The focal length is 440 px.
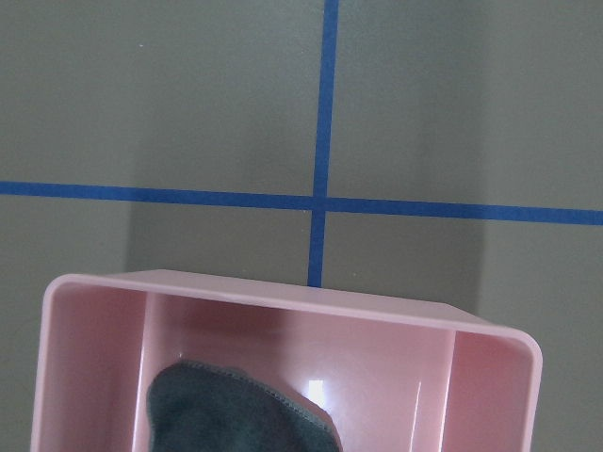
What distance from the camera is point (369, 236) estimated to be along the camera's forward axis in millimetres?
309

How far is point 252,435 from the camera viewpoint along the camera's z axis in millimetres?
283

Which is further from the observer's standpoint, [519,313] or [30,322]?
[30,322]

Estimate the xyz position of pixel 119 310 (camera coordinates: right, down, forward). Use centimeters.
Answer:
(-12.0, 5.6, 28.5)

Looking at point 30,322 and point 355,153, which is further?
point 30,322

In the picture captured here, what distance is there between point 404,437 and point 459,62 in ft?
0.87

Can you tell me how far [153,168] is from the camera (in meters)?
0.32

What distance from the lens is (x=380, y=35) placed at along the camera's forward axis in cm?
30.6

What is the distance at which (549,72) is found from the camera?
297mm

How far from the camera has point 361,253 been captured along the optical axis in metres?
0.31

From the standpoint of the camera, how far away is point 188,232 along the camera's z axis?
0.32 meters

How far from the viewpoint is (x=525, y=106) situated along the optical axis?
0.981 ft

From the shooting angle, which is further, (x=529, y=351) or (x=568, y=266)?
(x=568, y=266)

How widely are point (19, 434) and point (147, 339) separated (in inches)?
5.24

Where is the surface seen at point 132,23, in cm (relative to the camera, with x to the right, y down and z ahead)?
(-12.5, -14.8, 32.0)

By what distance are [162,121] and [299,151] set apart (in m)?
0.10

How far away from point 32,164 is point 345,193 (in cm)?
23.6

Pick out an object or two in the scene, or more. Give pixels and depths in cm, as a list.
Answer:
- pink bin (235, 330): 31.5 cm
